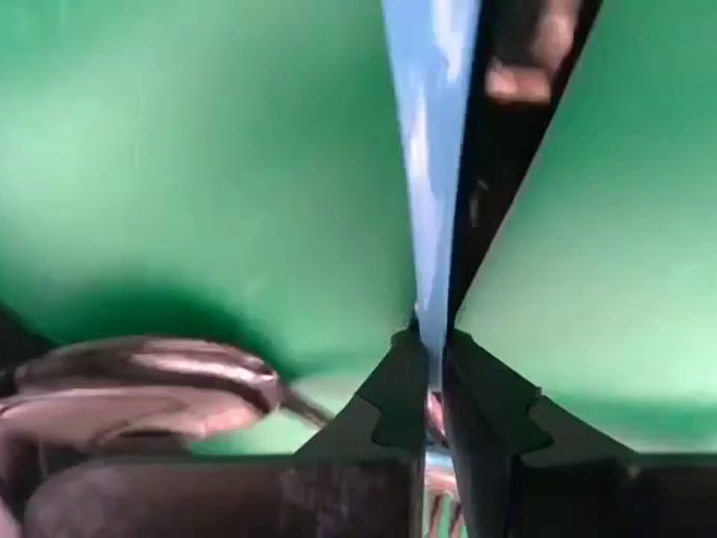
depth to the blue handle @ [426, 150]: 9 centimeters
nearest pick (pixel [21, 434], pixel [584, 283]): pixel [584, 283]
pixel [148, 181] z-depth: 10 centimeters
